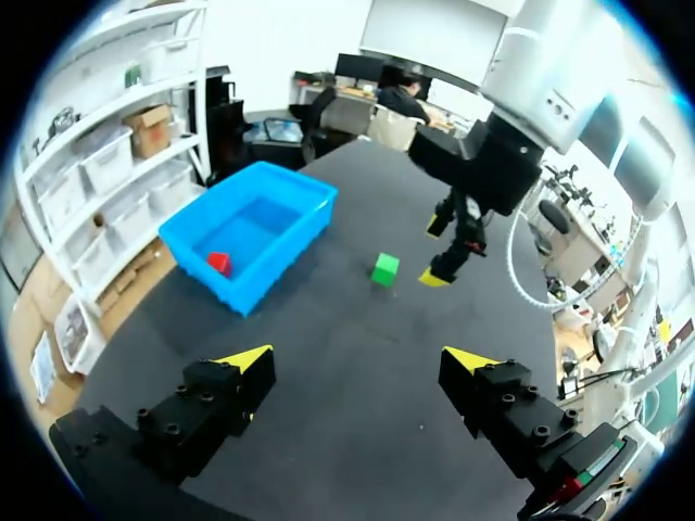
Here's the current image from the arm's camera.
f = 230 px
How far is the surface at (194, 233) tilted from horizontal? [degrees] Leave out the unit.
85
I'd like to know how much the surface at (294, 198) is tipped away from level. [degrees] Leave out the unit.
90
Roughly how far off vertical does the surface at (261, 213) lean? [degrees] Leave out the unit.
89
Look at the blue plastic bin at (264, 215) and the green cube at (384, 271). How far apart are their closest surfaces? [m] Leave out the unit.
0.095
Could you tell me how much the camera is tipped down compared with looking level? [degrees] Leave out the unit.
47
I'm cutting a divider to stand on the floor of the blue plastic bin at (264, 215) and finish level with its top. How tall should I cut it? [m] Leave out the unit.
0.069
